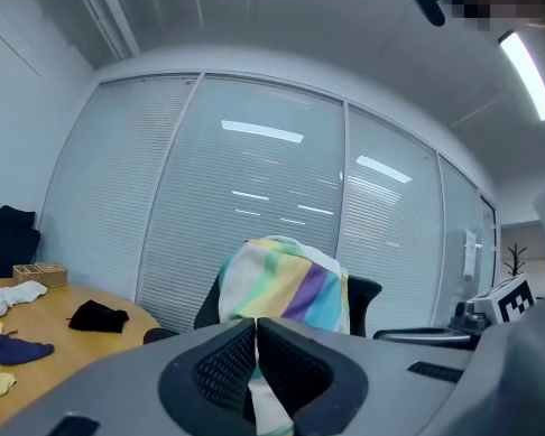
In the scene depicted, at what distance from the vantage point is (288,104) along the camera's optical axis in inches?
43.24

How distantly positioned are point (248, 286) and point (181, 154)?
3.320 ft

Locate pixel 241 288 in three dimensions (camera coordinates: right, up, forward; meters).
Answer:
(-0.027, -0.064, 0.144)

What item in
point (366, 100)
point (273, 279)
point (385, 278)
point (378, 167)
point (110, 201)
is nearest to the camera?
point (273, 279)

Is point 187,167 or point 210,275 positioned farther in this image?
point 187,167

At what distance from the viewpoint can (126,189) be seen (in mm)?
791

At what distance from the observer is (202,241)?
824 mm

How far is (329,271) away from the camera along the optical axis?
172mm

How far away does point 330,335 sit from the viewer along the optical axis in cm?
7.5

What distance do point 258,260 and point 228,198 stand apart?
0.782m

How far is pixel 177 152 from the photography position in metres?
0.892

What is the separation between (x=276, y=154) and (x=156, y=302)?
1.086 metres

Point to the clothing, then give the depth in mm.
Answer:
(288, 281), 151 mm

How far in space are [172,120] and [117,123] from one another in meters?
0.459

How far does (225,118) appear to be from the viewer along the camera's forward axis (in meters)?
0.993

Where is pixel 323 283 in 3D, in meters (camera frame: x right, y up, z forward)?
(0.054, -0.066, 0.166)

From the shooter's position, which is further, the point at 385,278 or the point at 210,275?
the point at 385,278

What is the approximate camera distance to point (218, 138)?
37.57 inches
